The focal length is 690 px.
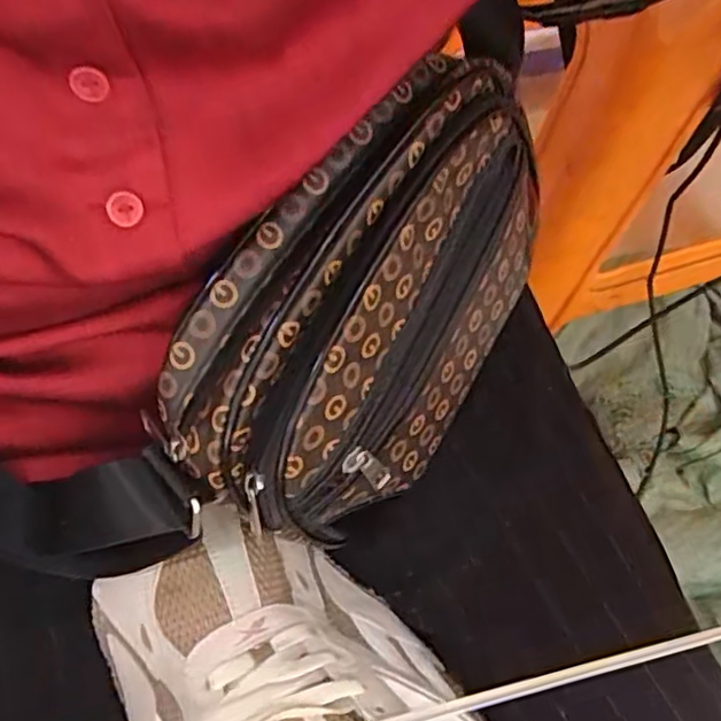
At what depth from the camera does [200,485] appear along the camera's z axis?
0.270 metres

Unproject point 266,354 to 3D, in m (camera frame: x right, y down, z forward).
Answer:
(-0.034, -0.002, 0.248)

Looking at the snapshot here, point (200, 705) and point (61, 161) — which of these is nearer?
point (61, 161)

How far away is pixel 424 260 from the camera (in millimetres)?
284

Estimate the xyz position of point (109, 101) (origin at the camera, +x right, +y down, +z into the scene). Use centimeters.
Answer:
(-8.2, -8.4, 22.4)

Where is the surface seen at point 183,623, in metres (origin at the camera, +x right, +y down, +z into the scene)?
(-0.079, 0.118, 0.306)

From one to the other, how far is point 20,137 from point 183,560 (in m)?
0.191

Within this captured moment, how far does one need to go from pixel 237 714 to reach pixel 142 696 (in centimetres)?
5.6

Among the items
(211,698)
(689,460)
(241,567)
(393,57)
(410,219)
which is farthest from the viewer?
(689,460)

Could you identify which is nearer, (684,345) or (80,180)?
(80,180)

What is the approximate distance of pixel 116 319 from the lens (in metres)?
0.285

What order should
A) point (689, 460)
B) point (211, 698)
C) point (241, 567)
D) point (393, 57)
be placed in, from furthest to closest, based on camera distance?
point (689, 460)
point (241, 567)
point (211, 698)
point (393, 57)

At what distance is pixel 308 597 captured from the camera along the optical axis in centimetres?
34.8

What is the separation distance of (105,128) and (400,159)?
0.105 meters

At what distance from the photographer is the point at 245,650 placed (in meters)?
0.305

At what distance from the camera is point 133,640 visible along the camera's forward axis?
0.314m

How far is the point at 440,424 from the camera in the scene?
32.7cm

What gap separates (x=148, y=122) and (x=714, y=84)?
1.272 ft

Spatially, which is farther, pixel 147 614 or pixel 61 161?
pixel 147 614

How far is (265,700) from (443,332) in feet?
0.581

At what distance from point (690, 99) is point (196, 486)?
41.4 centimetres

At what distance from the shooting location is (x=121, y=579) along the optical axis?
0.322m

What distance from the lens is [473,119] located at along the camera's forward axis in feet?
0.922
